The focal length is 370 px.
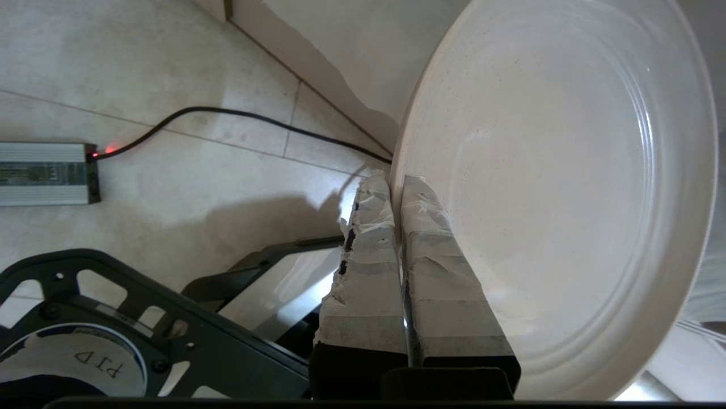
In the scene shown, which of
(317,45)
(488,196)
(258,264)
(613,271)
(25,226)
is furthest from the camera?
(25,226)

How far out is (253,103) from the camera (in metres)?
0.693

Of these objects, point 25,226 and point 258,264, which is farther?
point 25,226

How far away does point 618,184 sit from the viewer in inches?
7.39

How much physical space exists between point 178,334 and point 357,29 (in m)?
0.322

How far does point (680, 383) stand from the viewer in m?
0.975

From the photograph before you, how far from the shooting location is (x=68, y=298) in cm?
24.2

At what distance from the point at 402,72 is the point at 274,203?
1.368 feet

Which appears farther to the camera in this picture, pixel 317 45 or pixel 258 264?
pixel 258 264

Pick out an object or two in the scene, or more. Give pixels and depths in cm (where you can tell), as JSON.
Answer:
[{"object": "metal box", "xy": [45, 174], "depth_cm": 56.7}, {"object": "plate", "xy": [568, 199], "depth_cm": 18.0}, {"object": "black cable", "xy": [227, 111]}]

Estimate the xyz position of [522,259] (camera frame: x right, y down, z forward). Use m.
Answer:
(0.075, 0.024, 0.175)

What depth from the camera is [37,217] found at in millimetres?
607

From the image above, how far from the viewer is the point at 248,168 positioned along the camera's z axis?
0.702 meters

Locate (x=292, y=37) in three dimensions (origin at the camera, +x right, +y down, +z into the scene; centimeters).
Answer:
(-10.2, -24.2, 52.0)

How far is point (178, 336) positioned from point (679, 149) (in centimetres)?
33.1

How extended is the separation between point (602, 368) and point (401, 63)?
1.030 ft

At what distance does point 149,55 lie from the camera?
0.634m

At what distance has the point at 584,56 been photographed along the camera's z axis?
0.549ft
